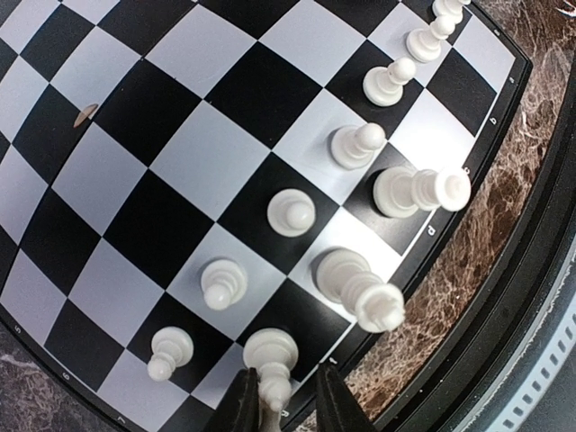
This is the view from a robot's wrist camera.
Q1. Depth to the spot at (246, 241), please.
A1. 10.6 centimeters

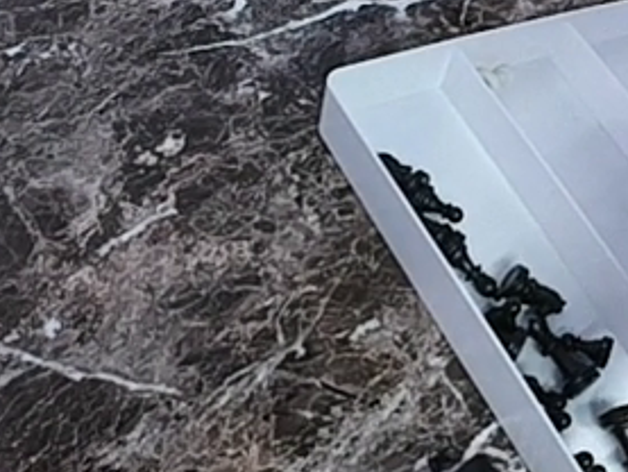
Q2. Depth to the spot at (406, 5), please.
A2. 45.6 centimeters

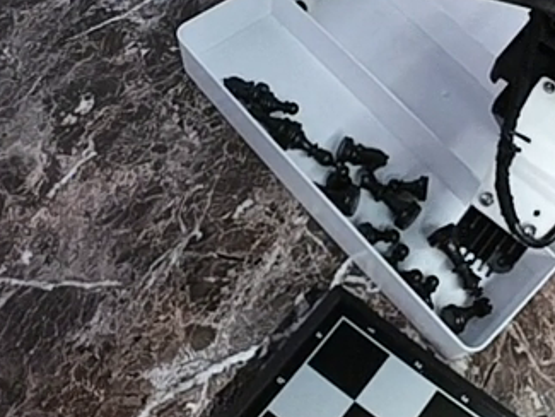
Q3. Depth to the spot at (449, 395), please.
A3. 29.3 centimeters

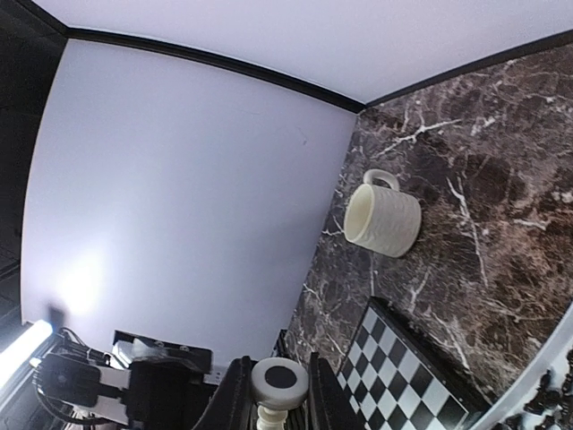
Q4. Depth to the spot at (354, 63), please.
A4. 57.6 centimeters

